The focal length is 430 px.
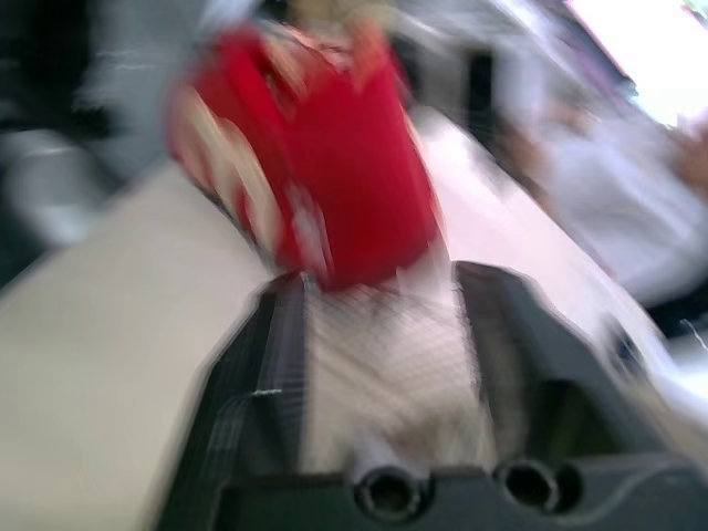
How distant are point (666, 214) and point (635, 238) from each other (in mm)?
70

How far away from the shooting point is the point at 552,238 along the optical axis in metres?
0.763

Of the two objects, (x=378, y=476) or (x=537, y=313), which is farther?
(x=537, y=313)

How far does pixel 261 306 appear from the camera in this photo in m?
0.085

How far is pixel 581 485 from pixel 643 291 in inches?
40.68

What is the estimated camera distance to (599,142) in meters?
0.960

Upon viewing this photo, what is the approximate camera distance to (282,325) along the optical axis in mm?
79

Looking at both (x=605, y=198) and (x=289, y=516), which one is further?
(x=605, y=198)

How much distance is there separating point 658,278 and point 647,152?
0.281 meters

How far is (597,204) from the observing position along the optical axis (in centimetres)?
90.8

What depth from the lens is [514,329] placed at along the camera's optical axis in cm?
7.5

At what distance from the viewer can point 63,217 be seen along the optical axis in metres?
0.473

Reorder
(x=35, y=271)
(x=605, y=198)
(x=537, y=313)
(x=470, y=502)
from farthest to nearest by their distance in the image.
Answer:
(x=605, y=198), (x=35, y=271), (x=537, y=313), (x=470, y=502)

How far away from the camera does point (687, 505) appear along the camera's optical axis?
5.0 centimetres

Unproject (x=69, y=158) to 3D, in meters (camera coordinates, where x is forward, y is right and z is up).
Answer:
(0.489, -0.332, 0.120)

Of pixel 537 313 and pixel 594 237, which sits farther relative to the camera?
pixel 594 237

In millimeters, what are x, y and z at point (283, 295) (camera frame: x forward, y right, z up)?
(92, -16, -7)

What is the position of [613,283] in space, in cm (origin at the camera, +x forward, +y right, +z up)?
(85.0, 50.9, -4.0)

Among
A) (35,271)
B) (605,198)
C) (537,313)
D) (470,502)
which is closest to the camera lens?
(470,502)

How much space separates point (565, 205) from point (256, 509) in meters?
1.026

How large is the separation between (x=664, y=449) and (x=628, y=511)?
1.5 centimetres

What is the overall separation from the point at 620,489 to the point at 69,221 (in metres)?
0.562

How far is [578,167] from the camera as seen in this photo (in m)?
0.912
